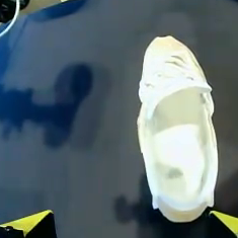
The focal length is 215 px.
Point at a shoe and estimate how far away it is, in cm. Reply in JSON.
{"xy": [177, 134], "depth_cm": 29.7}
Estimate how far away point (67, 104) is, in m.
0.404
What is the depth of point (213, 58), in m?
0.358
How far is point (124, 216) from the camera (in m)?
0.329
